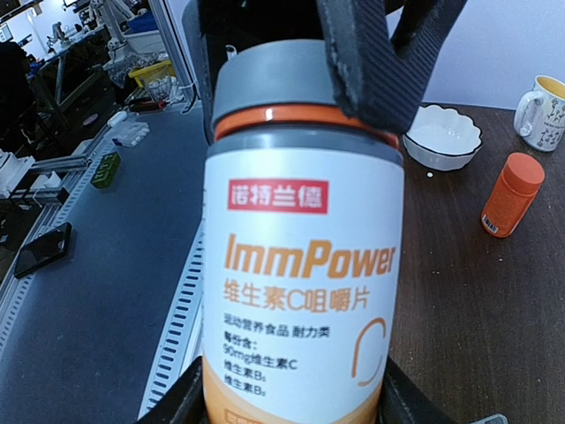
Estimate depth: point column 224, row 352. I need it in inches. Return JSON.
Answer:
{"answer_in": 2}
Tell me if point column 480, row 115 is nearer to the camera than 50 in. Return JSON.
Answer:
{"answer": true}
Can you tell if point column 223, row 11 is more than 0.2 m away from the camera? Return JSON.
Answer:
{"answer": false}
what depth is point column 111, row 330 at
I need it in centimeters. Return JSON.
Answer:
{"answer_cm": 33}
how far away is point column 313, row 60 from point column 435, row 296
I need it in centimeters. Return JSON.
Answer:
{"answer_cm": 33}
